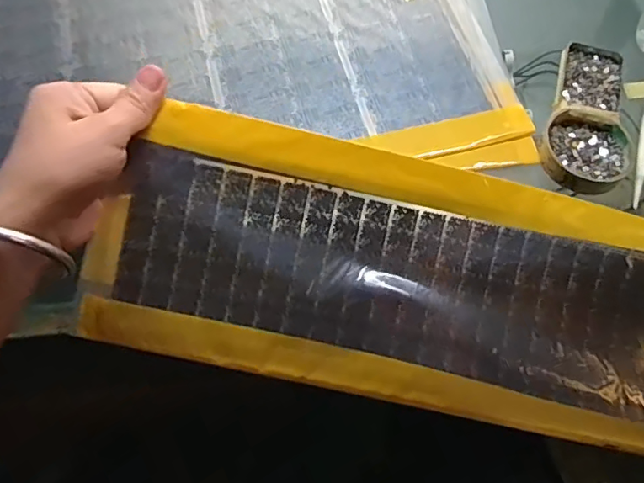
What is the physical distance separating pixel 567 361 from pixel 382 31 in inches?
14.86

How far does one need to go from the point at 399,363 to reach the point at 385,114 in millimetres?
249

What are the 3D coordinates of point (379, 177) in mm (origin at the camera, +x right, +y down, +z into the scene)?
(37, -40, 333)

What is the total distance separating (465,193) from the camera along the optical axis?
1.075ft

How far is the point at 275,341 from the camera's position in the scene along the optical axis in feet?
1.124

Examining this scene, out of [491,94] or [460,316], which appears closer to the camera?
[460,316]

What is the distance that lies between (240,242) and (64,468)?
0.286 meters

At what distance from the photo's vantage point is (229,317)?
0.344 m

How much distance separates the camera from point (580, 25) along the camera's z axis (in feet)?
2.884

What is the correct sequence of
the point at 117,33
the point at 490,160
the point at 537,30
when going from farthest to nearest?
the point at 537,30 > the point at 117,33 > the point at 490,160

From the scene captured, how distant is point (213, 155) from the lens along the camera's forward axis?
33.5 centimetres

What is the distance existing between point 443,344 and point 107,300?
0.688 ft

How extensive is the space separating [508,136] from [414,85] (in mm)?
104

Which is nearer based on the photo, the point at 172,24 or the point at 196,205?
the point at 196,205

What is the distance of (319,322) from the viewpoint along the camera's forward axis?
1.118 feet

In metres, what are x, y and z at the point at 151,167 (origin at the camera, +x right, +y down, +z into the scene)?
(-0.101, -0.046, 0.340)

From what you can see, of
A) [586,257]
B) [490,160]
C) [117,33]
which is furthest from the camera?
[117,33]

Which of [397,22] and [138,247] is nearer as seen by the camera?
[138,247]

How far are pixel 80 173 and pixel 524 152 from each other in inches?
13.93

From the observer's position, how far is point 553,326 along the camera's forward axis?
1.075 feet

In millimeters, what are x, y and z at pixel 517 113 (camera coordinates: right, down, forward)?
(186, -122, 479)

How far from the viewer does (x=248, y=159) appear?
13.02 inches

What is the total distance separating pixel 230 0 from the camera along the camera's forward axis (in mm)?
562
